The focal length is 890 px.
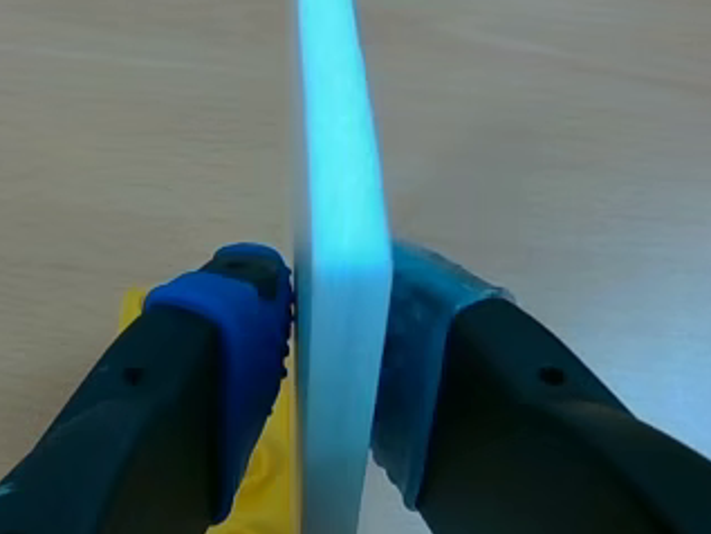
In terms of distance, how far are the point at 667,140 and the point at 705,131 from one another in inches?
0.45

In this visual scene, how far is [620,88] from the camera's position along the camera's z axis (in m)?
0.240

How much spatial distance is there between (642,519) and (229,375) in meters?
0.059

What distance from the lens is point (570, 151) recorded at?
0.224 m

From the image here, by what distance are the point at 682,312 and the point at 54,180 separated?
14.3cm

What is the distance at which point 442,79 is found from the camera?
23.2cm

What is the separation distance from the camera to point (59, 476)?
0.087m

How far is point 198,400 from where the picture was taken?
0.114m

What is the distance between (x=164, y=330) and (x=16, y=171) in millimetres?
99

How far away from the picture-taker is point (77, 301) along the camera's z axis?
0.180 metres

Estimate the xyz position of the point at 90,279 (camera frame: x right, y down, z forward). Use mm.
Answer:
(-57, 3, 184)

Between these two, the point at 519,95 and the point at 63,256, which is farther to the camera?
the point at 519,95

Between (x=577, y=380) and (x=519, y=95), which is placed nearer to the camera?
(x=577, y=380)

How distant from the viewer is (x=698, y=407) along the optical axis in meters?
0.189

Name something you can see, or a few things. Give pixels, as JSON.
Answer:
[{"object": "card", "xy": [330, 225]}]

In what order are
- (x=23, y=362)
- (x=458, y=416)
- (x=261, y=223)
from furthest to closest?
(x=261, y=223)
(x=23, y=362)
(x=458, y=416)

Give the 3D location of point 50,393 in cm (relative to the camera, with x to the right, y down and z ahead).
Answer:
(-6.0, 2.5, 16.8)

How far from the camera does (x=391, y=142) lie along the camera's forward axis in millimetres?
218
